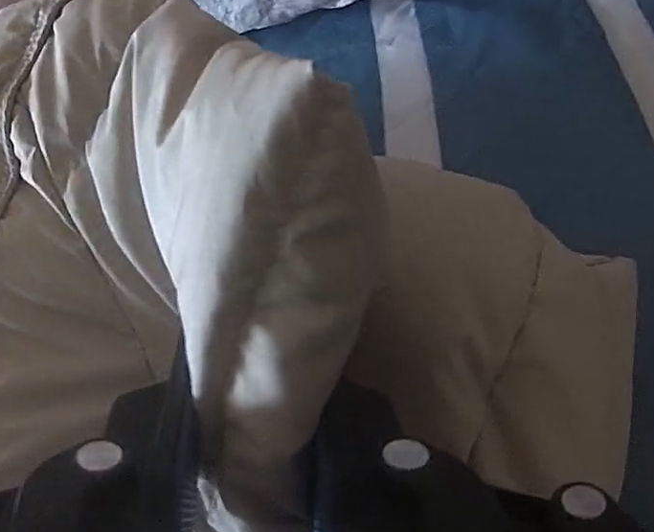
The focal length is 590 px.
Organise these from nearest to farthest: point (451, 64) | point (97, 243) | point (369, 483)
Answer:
point (369, 483) < point (97, 243) < point (451, 64)

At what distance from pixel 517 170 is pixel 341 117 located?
0.628 ft

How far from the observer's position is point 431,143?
0.934ft

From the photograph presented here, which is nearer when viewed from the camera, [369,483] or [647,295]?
[369,483]

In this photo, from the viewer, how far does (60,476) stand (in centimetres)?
6.8

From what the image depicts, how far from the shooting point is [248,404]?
0.088m

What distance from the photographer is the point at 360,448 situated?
83 millimetres

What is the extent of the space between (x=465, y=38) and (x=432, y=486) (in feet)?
0.958

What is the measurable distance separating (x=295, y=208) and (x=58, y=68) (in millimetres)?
72

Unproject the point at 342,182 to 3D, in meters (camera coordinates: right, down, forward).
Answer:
(0.002, -0.013, 0.089)

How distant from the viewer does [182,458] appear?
7.9 centimetres

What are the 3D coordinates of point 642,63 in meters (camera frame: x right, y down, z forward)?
(0.164, -0.096, 0.257)

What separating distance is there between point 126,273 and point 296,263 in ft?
0.144

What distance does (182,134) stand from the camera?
9.7 cm

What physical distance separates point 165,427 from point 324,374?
0.083 feet

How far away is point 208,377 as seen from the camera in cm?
9.0

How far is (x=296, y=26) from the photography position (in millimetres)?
376

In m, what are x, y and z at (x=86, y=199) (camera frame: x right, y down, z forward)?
(-0.049, -0.013, 0.113)

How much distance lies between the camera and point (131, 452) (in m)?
0.076

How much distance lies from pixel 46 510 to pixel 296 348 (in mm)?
43

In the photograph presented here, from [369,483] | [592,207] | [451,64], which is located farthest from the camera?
[451,64]

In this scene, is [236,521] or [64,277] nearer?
[236,521]
